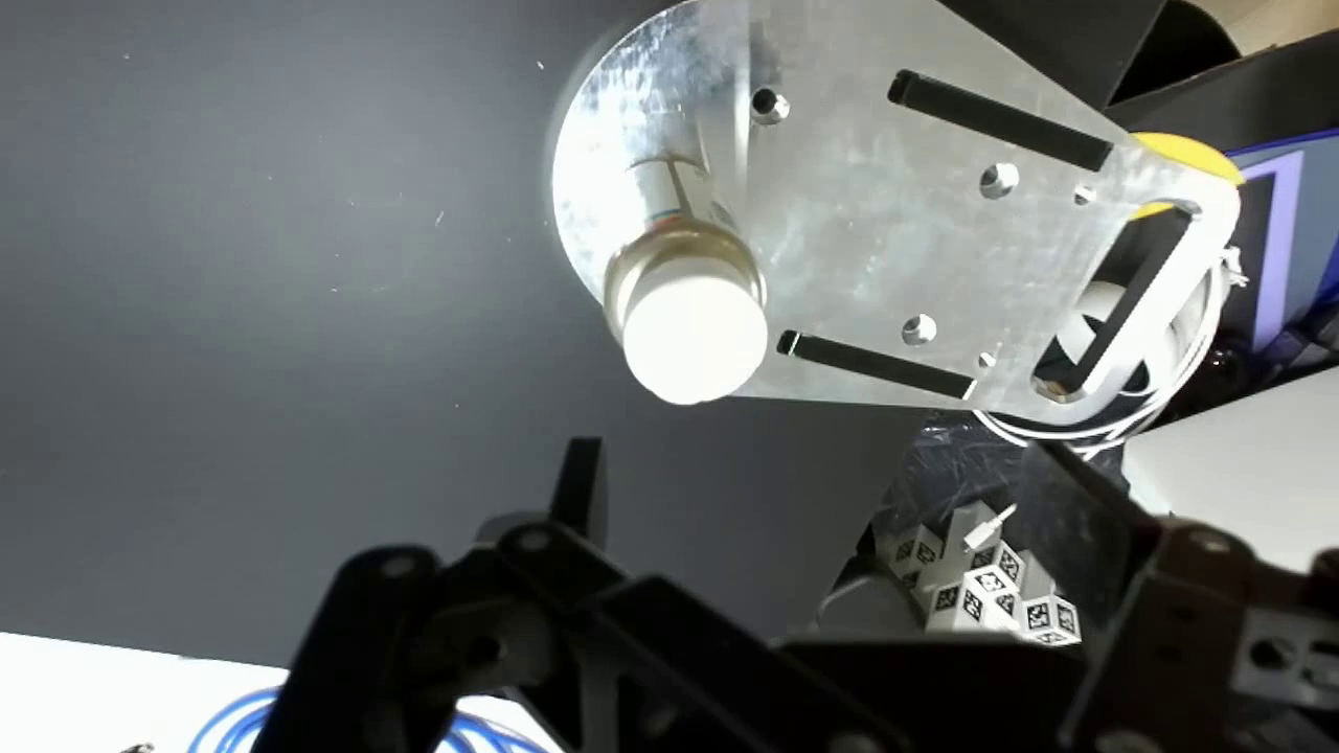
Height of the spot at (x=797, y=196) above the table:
20 mm
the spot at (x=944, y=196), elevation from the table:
19 mm
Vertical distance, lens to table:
313 mm
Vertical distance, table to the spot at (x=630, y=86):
21 mm
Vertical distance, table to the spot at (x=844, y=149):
20 mm
